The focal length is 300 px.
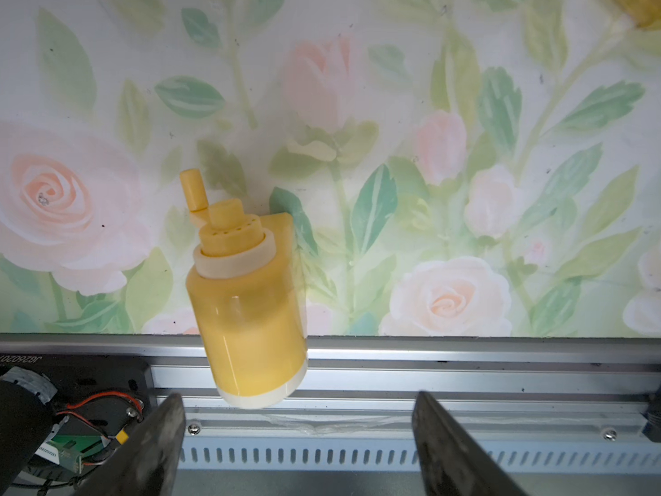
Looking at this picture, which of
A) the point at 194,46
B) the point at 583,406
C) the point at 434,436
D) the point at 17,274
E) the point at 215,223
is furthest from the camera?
the point at 583,406

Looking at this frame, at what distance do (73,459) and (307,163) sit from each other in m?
0.23

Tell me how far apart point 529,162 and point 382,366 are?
0.547 ft

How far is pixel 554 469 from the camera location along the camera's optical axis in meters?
0.30

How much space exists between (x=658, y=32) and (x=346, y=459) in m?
0.34

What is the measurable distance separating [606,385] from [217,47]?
0.37 metres

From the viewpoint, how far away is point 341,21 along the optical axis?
15.7cm

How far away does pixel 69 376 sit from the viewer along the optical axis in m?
0.21

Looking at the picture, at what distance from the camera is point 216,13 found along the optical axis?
149 mm

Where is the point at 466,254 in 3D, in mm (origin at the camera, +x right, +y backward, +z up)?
(91, -215, -4)

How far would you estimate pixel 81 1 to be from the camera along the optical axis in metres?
0.14

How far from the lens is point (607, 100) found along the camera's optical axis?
18.8 cm

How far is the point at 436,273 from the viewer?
0.22 m

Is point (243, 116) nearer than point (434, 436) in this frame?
No

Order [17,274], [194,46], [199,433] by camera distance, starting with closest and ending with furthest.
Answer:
[194,46] → [17,274] → [199,433]

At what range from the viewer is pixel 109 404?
0.21 meters

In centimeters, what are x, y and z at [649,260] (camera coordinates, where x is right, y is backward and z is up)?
(21.9, -23.2, -0.8)

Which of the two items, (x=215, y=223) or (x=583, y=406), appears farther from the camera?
(x=583, y=406)

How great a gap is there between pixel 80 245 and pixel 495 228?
0.901ft

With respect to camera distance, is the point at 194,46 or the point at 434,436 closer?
the point at 434,436

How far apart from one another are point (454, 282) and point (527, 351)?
0.09 meters

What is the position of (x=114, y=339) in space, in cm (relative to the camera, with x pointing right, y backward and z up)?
(-17.0, -22.3, -6.7)

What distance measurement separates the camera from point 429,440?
90 mm
